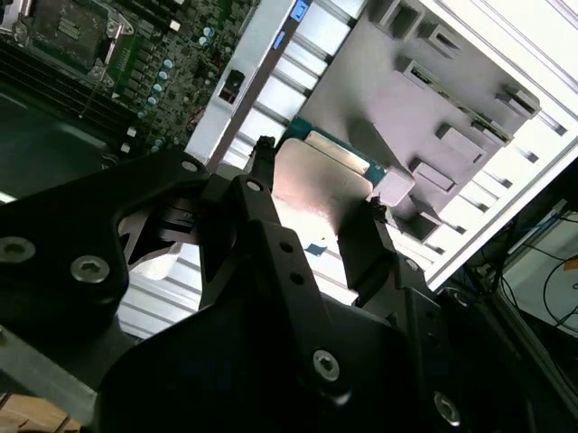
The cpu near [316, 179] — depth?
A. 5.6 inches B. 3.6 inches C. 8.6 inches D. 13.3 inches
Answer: A
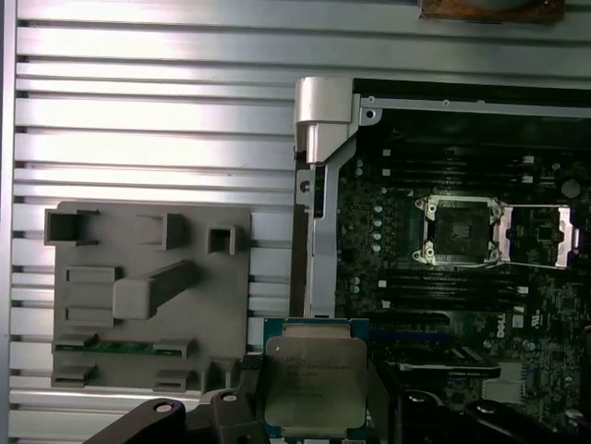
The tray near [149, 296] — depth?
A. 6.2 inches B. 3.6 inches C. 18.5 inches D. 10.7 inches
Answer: D
